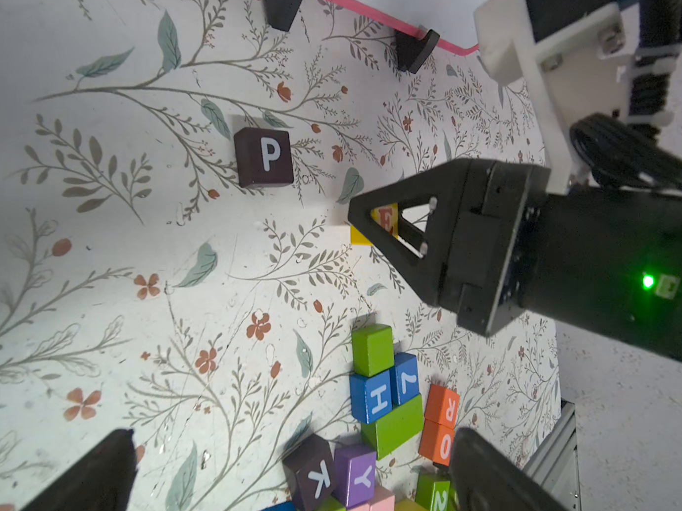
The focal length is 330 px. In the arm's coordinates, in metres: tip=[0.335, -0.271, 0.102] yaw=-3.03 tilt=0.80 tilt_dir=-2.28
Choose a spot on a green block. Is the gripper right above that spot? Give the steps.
Green block: at (398, 426)
Spot straight below the gripper: (190, 365)
Error right in the picture ~ 0.160 m
Error up in the picture ~ -0.067 m
Picture right, in the arm's axes = (cos(yaw), sin(yaw)) = (cos(-3.03), sin(-3.03)) = (-0.994, -0.111)
Picture up, in the arm's axes = (-sin(yaw), cos(yaw)) = (0.111, -0.994)
Move = error right * picture right + error up * picture up = 0.160 * (-0.994, -0.111) + (-0.067) * (0.111, -0.994) = (-0.166, 0.049) m
Goal = tip + move = (0.335, -0.271) + (-0.166, 0.049) = (0.169, -0.222) m
Distance to move = sqrt((-0.166)**2 + 0.049**2) = 0.173 m
Lined up (within 0.02 m)? 0.173 >= 0.02, so no
